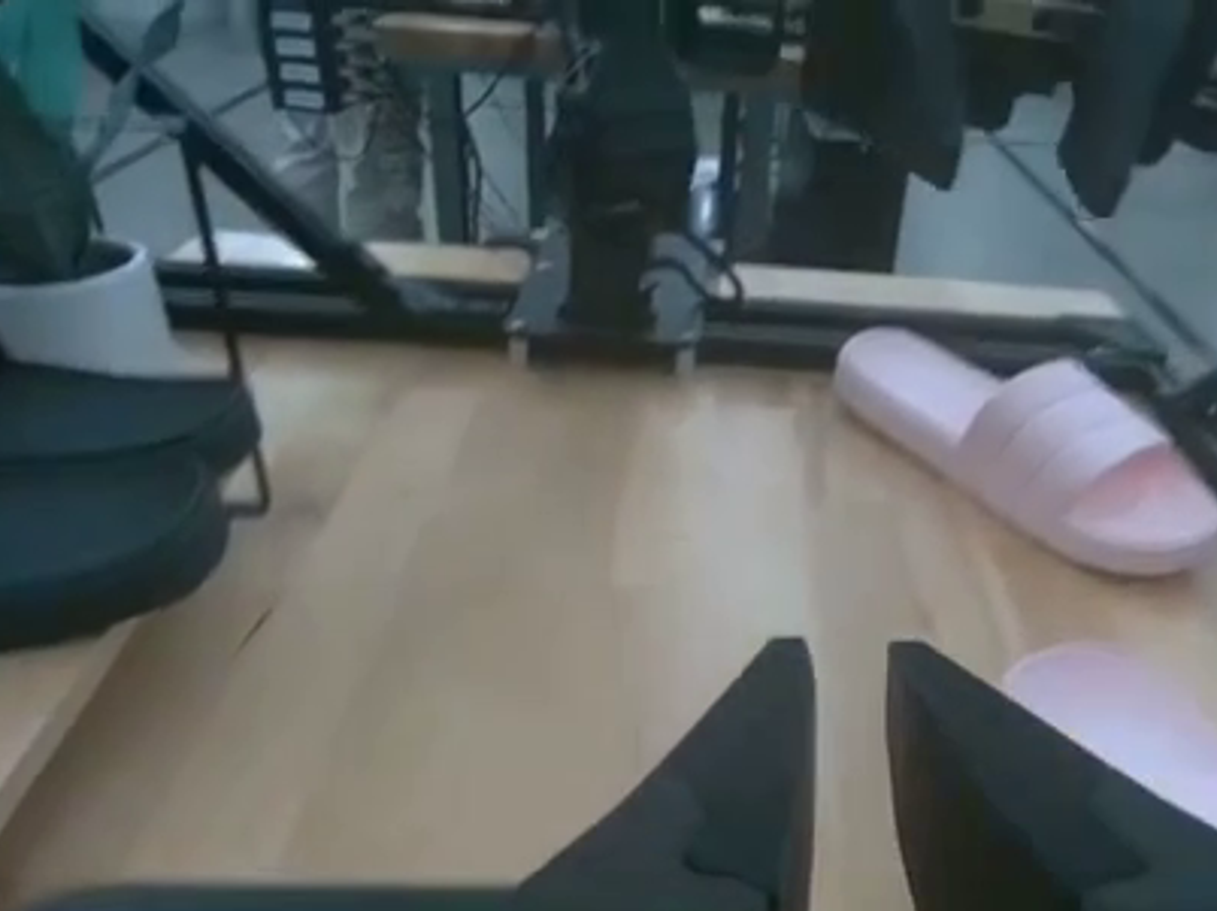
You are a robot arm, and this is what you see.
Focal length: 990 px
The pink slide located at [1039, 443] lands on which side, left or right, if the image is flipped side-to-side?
left
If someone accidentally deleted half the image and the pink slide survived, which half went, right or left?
left
